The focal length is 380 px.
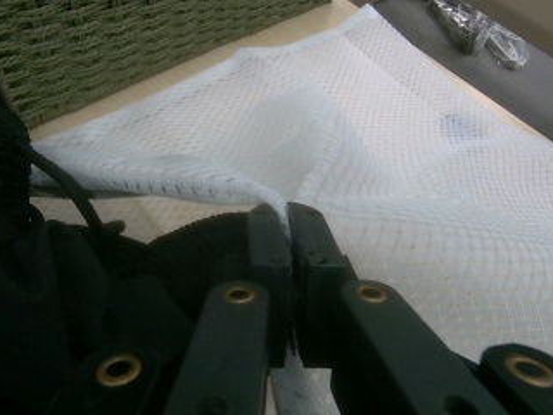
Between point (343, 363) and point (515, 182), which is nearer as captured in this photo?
point (343, 363)

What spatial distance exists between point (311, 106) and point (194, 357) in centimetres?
28.2

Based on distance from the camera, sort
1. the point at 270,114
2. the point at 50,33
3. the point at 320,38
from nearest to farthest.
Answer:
the point at 50,33 < the point at 270,114 < the point at 320,38

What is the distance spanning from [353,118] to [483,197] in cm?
12.6

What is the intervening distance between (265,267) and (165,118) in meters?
0.23

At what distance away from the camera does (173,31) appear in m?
0.29

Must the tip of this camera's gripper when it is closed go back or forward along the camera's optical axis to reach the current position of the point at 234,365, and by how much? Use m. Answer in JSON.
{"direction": "back", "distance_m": 0.059}

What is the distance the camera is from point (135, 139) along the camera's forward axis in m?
0.26

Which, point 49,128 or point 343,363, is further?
point 49,128

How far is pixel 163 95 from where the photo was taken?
0.939 feet

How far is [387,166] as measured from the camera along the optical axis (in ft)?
1.03

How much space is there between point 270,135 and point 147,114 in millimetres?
93

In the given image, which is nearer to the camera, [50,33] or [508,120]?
[50,33]

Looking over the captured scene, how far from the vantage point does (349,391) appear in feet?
0.22

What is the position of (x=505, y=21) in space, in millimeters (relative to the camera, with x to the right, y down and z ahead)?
(693, -566, 1194)

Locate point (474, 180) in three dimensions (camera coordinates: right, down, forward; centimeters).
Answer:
(16.9, -2.3, 33.6)

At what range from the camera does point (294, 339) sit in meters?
0.08

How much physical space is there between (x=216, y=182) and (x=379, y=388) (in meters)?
0.10

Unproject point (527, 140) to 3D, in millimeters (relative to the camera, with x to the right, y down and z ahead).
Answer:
(245, -65, 386)

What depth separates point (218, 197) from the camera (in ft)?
0.47

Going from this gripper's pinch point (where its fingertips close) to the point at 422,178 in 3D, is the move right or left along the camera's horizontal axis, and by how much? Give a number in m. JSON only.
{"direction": "right", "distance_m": 0.120}

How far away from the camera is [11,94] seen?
21.6 cm

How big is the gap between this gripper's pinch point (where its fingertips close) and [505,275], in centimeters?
19.9

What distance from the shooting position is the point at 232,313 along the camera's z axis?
6.5cm

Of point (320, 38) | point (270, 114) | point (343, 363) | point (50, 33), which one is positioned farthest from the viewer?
point (320, 38)

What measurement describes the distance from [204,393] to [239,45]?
35.8 cm

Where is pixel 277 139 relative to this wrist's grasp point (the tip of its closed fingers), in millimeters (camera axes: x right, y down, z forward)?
(0, -58, 173)
